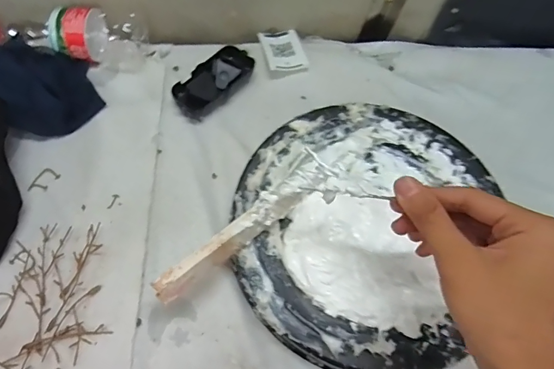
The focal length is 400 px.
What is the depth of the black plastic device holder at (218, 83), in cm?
50.3
